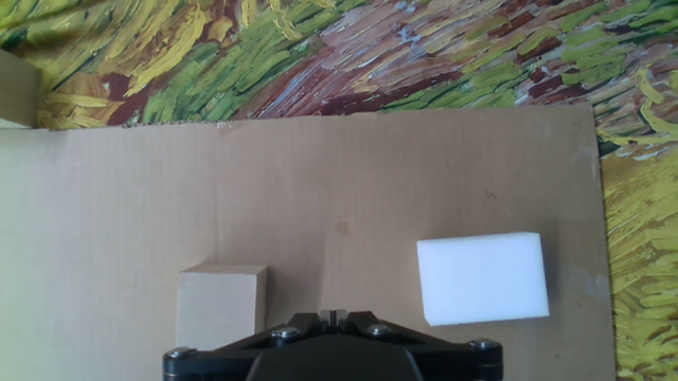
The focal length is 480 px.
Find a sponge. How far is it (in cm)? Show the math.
Pixel: (481, 271)
Edge pixels: (422, 283), (543, 273)
Size in the image = sqrt((543 - 422)**2 + (283 - 273)**2) = 121 px
Real size ~ 10.0 cm
Depth = focal length * real size / size in the image = 480 * 10.0 / 121 = 39.7 cm
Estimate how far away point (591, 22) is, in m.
0.458
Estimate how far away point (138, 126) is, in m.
0.436
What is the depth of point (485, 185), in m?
0.439
